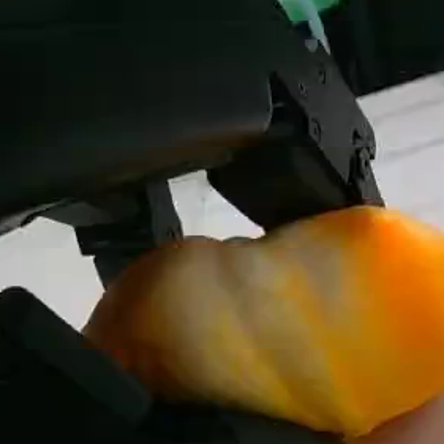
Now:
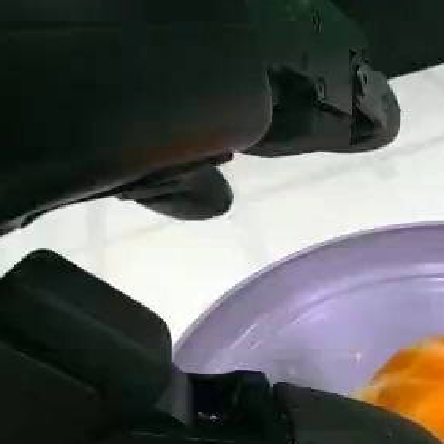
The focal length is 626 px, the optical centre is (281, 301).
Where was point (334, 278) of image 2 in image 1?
out of view
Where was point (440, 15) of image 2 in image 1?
out of view
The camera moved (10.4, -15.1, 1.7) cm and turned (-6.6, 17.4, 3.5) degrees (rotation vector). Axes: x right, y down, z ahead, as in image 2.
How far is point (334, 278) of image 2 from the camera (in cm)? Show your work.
Same point in image 1: out of view, so can't triangulate
Estimated depth ≈ 28.2 cm
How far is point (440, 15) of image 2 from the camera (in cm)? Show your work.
Same point in image 1: out of view, so can't triangulate
Estimated depth ≈ 48.8 cm
